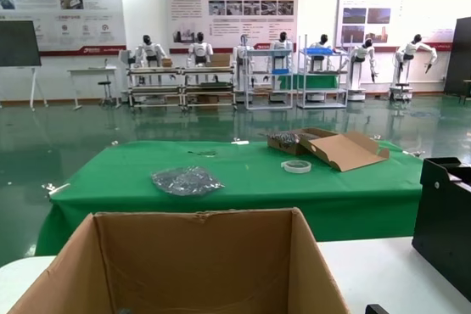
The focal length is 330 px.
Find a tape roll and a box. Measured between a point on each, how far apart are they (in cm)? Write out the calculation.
Tape roll: at (295, 166), depth ≈ 109.6 cm
Box: at (197, 262), depth ≈ 40.8 cm
Difference across the image ≈ 27.8 cm
Depth difference = 109.6 − 40.8 = 68.8 cm
Distance = √(difference across the image² + depth difference²) = √(27.8² + 68.8²) = 74.2 cm
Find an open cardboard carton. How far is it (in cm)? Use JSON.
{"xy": [342, 148], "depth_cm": 117.9}
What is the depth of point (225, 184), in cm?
95.7
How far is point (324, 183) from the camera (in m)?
0.956
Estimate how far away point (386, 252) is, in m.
0.580
